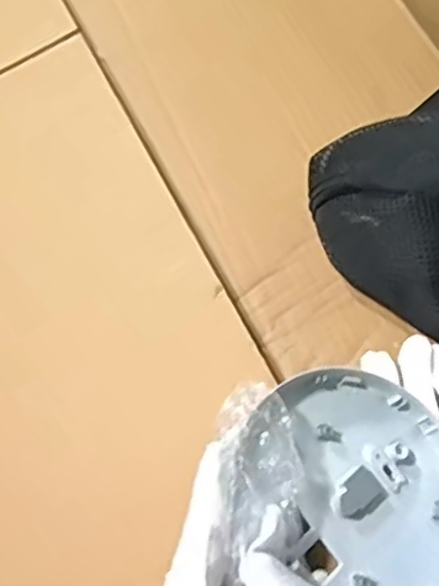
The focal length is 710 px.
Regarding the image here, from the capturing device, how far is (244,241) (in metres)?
0.476

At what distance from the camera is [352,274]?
439 mm

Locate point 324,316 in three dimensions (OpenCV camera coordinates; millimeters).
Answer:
(68, 14, 443)

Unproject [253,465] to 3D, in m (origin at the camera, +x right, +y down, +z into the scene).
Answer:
(0.018, 0.080, 0.336)

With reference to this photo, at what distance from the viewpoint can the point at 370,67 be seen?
0.510m

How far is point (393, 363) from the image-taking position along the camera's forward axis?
1.363ft

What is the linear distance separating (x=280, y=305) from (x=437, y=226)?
0.114 metres

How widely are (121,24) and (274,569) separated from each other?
17.30 inches

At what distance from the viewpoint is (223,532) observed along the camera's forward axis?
31.8cm

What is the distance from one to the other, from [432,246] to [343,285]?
0.071 m

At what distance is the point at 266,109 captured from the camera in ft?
1.718

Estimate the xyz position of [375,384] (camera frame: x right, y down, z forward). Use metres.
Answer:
(0.089, 0.051, 0.395)

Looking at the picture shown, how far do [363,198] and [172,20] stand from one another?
261 mm

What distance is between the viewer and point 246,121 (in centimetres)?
52.3

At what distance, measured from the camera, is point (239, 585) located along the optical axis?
318 mm

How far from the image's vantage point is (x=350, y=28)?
20.83 inches
